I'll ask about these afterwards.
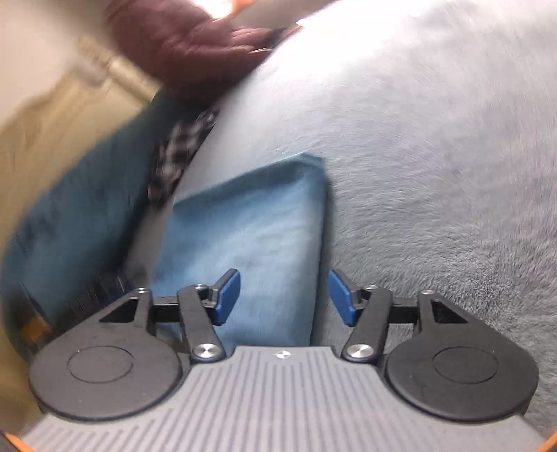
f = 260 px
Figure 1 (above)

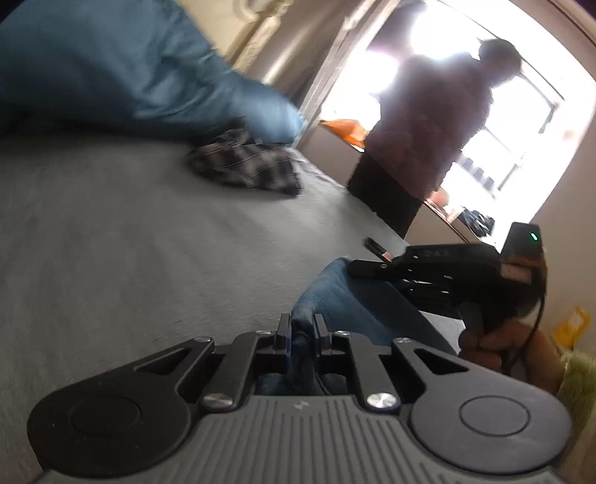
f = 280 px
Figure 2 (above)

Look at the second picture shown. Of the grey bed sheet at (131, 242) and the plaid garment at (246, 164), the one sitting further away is the plaid garment.
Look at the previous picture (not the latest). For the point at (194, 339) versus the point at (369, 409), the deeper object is the point at (194, 339).
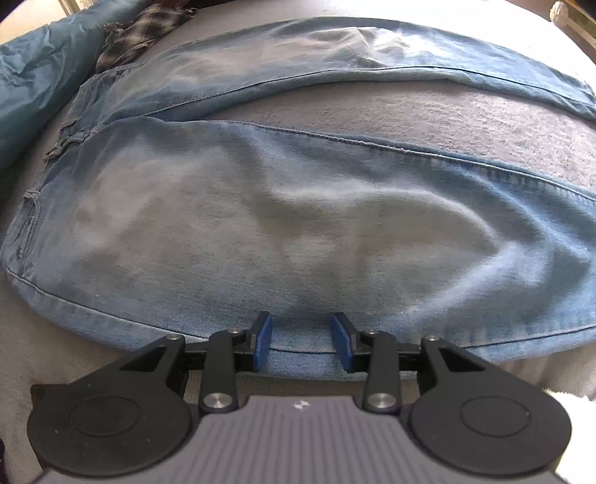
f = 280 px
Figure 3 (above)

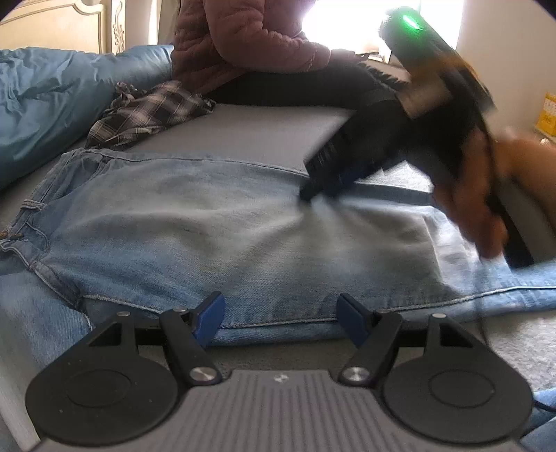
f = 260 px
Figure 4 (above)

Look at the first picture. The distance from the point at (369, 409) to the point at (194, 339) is 4.9 centimetres.
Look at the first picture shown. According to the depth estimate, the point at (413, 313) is 8.7 centimetres from the camera.
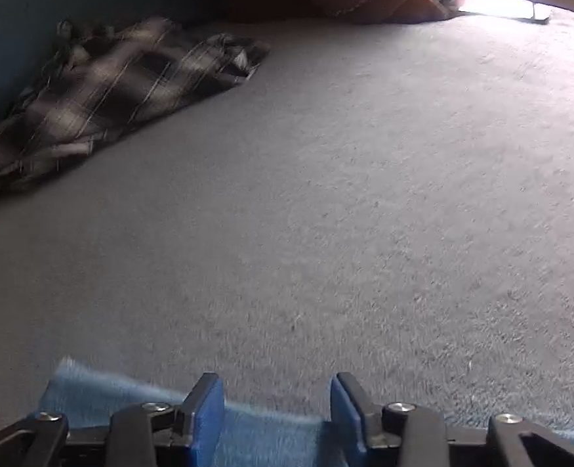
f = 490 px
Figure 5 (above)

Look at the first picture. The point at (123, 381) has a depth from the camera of 4.3 centimetres.
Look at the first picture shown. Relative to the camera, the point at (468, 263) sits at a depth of 13.6 centimetres.
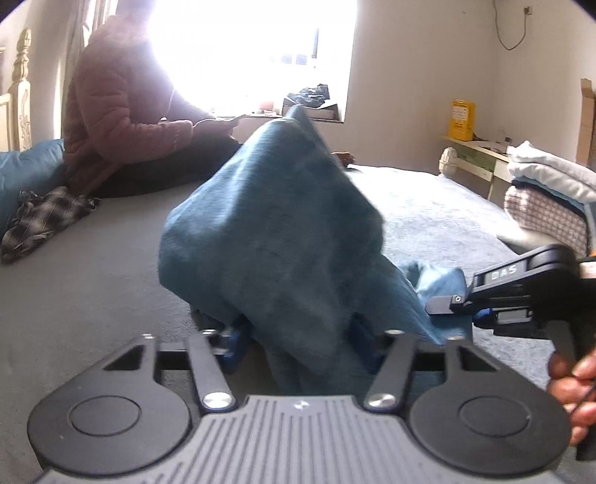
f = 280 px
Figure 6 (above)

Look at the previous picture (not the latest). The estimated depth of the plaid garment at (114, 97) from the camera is 40.0 centimetres.
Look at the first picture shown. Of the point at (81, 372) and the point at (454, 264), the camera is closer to the point at (81, 372).
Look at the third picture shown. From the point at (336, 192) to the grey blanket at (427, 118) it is 11.1 centimetres.
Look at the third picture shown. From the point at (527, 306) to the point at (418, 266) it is 8.4 centimetres.
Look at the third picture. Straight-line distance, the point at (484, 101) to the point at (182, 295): 30.7 centimetres.
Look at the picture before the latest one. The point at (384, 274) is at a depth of 25.3 centimetres.
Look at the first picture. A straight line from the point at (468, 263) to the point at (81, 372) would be 19.3 centimetres long.
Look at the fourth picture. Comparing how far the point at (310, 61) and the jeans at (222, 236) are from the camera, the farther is the point at (310, 61).
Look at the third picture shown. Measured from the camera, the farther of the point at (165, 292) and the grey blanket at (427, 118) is the grey blanket at (427, 118).
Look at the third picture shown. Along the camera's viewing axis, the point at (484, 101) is 19.8 centimetres out.
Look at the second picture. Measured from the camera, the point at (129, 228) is 23.4 centimetres away.
